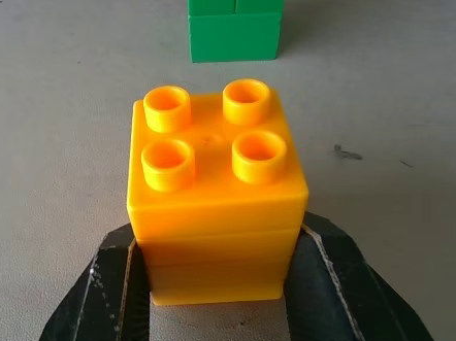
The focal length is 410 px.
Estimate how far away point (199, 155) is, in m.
0.080
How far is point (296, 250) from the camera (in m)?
0.084
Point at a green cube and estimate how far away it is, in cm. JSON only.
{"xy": [236, 36], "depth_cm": 15.6}
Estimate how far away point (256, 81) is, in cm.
8.6
